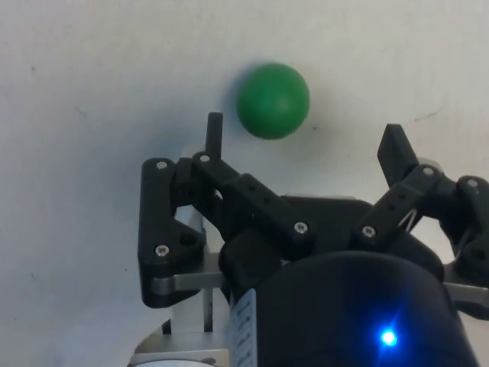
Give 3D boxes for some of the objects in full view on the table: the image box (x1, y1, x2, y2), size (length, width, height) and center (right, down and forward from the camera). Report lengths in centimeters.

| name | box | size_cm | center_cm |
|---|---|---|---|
| green ball | [237, 63, 309, 139] | [4.0, 3.4, 4.1] | [1.5, -5.2, 27.0] |

